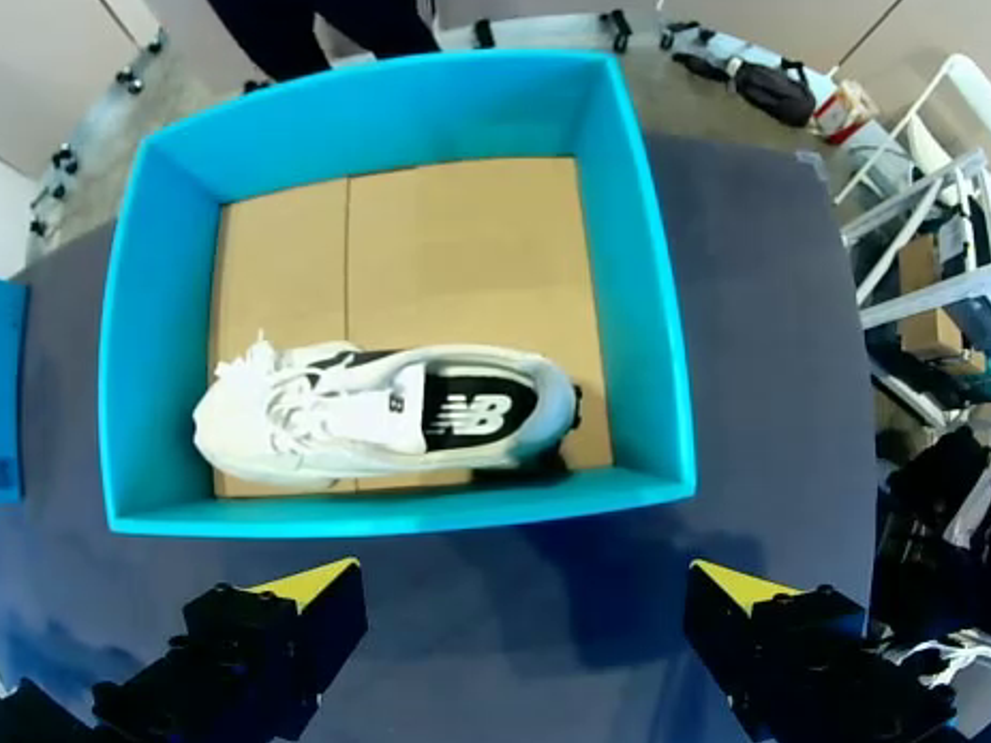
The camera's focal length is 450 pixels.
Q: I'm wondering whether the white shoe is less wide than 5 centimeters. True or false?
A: false
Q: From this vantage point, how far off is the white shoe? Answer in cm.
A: 25.1 centimeters
